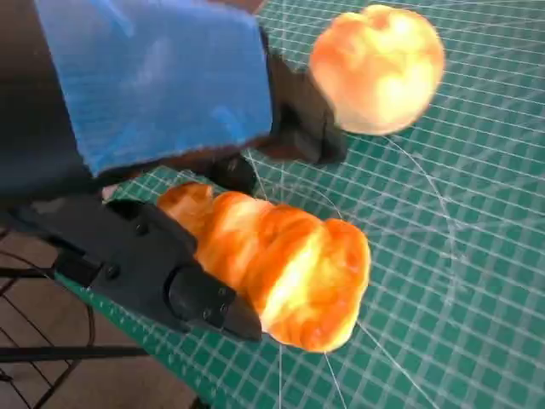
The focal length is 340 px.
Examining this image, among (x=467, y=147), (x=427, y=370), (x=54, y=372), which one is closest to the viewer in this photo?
(x=427, y=370)

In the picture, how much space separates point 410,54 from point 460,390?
159 millimetres

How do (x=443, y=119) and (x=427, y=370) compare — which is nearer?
(x=427, y=370)

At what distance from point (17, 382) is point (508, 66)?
108.2cm

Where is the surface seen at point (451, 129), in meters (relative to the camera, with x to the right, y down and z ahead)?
(0.105, -0.045, 0.193)

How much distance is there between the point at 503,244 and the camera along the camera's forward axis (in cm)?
15.9

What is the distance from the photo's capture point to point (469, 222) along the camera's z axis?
0.167m

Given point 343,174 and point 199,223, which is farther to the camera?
point 343,174

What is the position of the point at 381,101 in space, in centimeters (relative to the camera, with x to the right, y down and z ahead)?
(5.8, -5.5, 17.4)

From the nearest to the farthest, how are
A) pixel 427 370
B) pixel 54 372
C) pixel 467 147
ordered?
1. pixel 427 370
2. pixel 467 147
3. pixel 54 372

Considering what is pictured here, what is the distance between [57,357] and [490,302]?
25.02 inches

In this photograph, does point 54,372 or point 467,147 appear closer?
point 467,147

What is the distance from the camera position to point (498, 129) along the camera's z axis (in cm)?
18.5

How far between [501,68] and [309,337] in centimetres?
19.8

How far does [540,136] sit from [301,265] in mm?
152

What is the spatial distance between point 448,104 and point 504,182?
2.33 inches

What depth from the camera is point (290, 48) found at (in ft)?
0.832

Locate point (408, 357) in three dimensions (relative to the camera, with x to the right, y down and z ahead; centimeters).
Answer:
(6.1, 6.8, 14.8)

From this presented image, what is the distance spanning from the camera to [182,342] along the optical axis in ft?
0.576

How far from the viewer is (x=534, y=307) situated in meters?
0.145

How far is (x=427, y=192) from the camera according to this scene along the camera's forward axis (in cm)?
17.9

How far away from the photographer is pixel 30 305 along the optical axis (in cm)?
98.9

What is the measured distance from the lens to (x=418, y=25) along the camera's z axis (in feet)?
0.573
